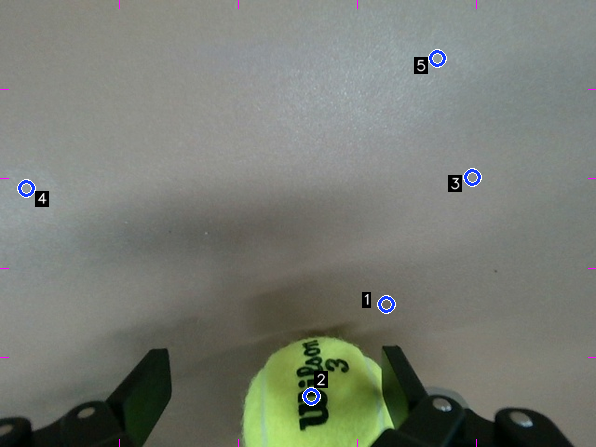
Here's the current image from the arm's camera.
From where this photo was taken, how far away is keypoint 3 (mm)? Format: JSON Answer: {"result_mm": 170}
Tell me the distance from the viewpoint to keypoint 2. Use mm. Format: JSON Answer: {"result_mm": 131}
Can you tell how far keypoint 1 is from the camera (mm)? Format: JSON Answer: {"result_mm": 181}
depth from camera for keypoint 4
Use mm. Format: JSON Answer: {"result_mm": 169}
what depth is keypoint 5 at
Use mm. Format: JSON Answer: {"result_mm": 160}
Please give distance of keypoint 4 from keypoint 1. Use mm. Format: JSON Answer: {"result_mm": 183}
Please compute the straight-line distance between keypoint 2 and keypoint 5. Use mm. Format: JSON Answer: {"result_mm": 152}
